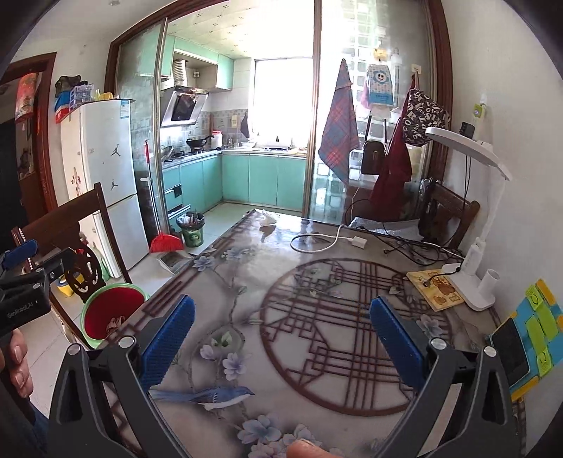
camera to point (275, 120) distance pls 2.863 m
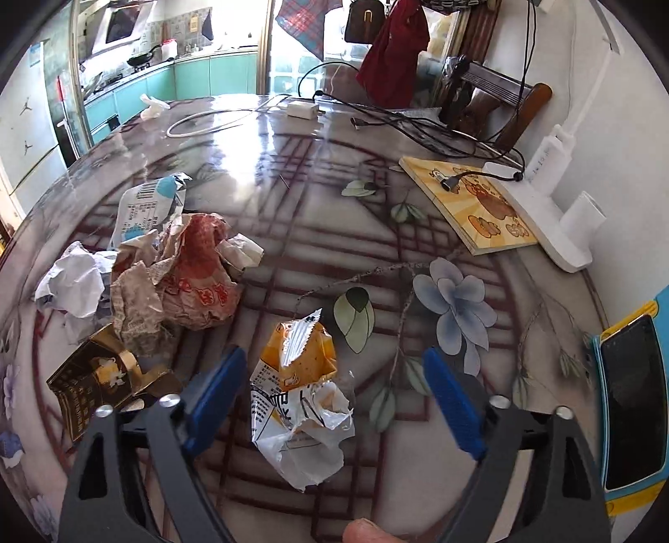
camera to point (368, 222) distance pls 0.207 m
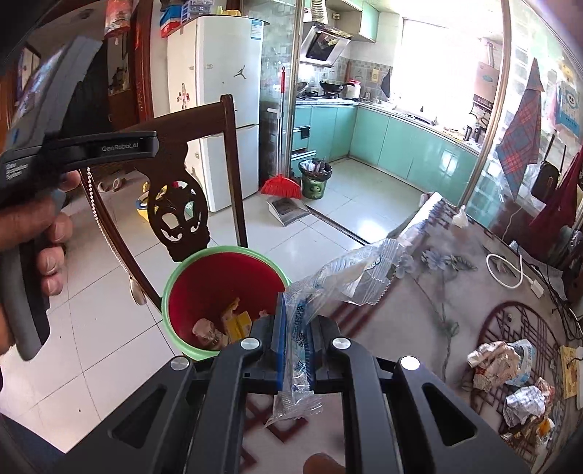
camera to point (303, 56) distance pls 1.756 m
